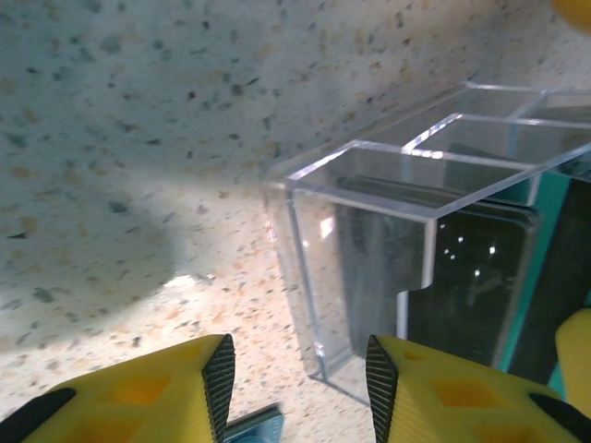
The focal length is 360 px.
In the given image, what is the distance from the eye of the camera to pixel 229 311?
119mm

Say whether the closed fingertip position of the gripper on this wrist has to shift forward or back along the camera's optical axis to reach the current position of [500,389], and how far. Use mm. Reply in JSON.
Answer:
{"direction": "back", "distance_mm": 31}

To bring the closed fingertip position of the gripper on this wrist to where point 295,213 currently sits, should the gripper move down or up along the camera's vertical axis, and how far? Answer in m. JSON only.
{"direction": "up", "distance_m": 0.037}

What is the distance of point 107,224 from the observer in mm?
85

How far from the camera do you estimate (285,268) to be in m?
0.126

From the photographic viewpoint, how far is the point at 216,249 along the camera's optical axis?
10.6cm

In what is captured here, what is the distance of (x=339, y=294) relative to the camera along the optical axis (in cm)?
13.9

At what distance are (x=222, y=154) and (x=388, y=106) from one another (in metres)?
0.062

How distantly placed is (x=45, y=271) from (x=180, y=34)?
61 millimetres

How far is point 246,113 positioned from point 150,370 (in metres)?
0.064

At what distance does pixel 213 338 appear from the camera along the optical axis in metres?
0.085

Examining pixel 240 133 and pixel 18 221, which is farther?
pixel 240 133

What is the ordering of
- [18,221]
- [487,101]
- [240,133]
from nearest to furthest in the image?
[18,221], [240,133], [487,101]

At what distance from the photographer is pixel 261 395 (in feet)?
0.489

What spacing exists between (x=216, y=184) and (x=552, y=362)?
0.112 meters

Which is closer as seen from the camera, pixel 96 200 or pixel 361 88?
pixel 96 200

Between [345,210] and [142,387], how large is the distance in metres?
0.076

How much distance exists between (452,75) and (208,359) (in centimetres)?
13.0

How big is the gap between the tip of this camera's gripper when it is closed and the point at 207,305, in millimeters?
36

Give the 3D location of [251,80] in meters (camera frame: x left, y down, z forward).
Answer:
(0.011, -0.036, 0.091)

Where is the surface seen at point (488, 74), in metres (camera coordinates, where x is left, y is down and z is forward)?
(-0.081, -0.061, 0.149)

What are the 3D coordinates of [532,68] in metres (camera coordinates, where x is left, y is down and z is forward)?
(-0.111, -0.072, 0.167)

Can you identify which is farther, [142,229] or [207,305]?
[207,305]

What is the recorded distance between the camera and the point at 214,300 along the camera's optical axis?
0.114m

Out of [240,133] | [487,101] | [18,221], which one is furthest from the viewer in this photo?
[487,101]

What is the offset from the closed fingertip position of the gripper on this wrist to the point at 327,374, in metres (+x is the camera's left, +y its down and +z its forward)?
(-0.013, 0.036, 0.072)

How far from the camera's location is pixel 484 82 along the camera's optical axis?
14.9 centimetres
